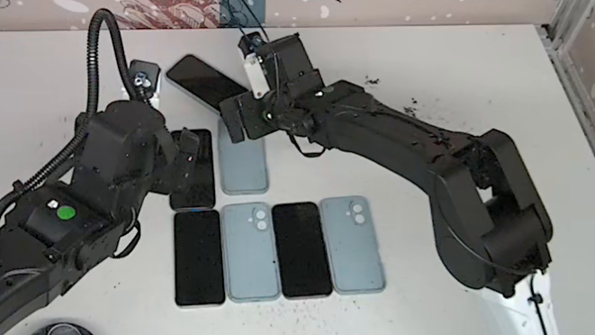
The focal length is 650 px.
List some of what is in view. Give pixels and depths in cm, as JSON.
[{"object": "black phone right side", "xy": [298, 234], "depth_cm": 96.9}]
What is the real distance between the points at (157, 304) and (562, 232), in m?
0.607
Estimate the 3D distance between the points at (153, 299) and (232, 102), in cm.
30.0
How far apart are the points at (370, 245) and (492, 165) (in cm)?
34.9
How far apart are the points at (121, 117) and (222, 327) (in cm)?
42.6
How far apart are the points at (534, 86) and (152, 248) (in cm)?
74.0
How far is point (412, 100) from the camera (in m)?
1.149
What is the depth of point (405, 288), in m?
0.920
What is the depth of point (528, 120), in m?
1.123
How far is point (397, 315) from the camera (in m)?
0.905
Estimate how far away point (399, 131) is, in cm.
68.9
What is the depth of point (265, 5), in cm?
126.0
